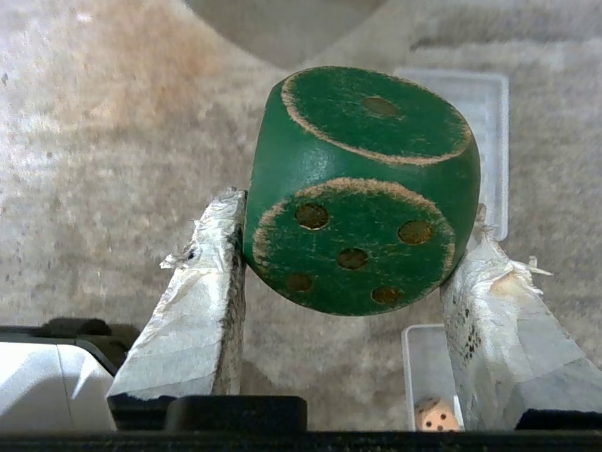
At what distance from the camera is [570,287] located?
1.954 feet

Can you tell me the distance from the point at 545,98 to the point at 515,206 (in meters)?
0.190

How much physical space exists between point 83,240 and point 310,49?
48.0 cm

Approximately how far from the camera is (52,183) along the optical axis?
2.165 feet

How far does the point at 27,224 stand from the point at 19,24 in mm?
362

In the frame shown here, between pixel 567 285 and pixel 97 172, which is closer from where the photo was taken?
pixel 567 285

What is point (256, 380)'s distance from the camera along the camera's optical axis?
1.943 feet

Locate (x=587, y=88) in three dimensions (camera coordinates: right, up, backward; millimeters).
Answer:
(465, 222, -649)

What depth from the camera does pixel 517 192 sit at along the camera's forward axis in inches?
24.51

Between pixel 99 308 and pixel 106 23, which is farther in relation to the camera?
pixel 106 23

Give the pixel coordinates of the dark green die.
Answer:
(360, 188)

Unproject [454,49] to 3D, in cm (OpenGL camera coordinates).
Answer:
(25.4, 29.1, -66.9)

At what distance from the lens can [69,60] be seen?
0.698 metres

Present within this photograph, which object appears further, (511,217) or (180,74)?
(180,74)

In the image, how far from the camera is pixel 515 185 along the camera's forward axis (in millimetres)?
625

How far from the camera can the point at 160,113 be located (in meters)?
0.672

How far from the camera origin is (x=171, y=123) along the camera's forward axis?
2.192ft

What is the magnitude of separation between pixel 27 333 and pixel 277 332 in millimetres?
318
